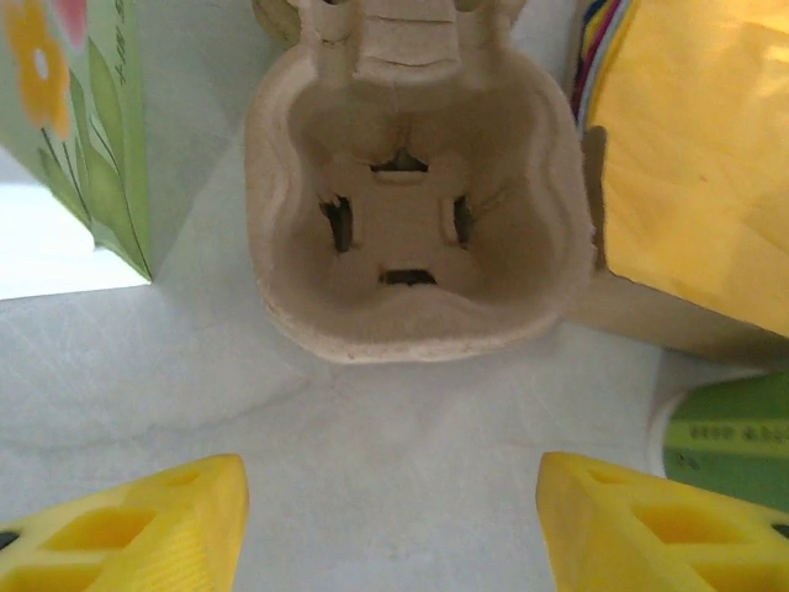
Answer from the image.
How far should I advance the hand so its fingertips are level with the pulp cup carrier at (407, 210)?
about 12.0 centimeters
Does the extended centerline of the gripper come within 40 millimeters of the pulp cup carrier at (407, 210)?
yes
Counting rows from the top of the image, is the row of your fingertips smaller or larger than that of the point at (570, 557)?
smaller
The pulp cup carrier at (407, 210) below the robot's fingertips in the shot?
no
